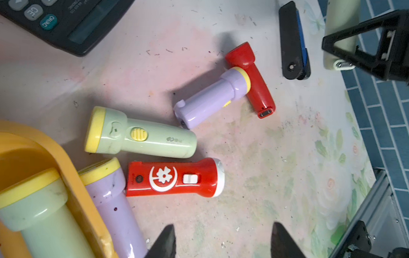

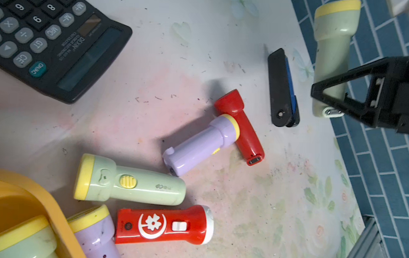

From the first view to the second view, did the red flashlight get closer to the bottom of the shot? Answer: Yes
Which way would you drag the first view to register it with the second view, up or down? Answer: Down
